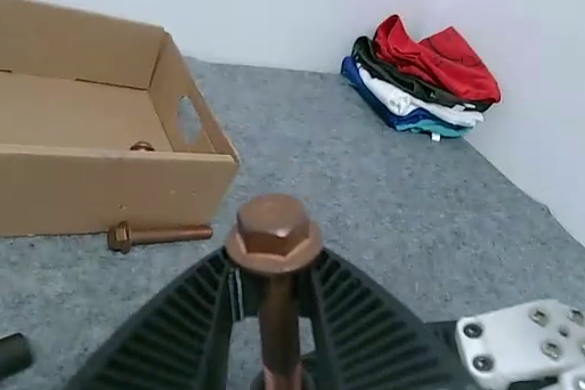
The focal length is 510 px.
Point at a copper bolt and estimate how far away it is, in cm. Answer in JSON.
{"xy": [120, 236], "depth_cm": 32.9}
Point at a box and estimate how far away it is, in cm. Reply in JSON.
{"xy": [51, 90], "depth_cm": 43.4}
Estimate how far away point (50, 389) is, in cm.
25.5
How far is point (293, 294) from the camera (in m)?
0.116
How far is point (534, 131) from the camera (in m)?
0.695
